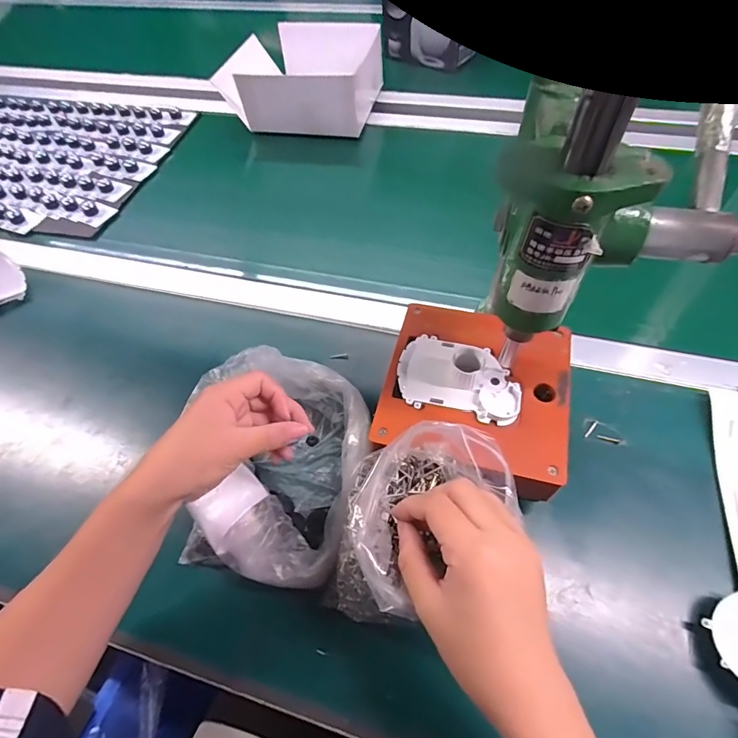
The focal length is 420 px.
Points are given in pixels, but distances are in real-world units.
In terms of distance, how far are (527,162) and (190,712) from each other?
0.614 metres

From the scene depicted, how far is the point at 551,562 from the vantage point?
1.142ft

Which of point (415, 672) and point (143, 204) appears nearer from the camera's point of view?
point (415, 672)

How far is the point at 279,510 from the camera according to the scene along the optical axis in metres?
0.359

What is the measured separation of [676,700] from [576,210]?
0.343 metres

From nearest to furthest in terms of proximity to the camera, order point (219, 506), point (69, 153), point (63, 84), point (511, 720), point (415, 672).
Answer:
point (511, 720) → point (415, 672) → point (219, 506) → point (69, 153) → point (63, 84)

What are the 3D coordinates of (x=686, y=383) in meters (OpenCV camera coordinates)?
(0.314, 0.014, 0.418)

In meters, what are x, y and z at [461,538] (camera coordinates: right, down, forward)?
(0.048, 0.089, 0.221)

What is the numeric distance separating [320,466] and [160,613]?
171 mm

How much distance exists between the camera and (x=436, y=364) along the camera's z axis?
1.206 feet

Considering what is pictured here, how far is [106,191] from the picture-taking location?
2.132 feet

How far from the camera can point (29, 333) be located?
1.682 feet

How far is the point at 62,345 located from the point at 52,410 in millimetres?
85

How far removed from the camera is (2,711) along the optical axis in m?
0.246

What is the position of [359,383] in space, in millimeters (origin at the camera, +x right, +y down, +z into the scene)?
(-9, 15, 436)

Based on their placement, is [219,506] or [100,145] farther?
[100,145]

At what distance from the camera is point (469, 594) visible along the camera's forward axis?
20.6cm

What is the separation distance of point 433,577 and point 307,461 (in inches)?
7.86

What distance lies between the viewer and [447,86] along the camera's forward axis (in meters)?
0.863

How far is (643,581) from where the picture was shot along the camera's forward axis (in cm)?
33.3

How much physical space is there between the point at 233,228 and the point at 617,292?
2.903ft

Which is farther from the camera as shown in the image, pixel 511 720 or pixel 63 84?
pixel 63 84

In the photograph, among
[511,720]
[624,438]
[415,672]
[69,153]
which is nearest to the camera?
[511,720]
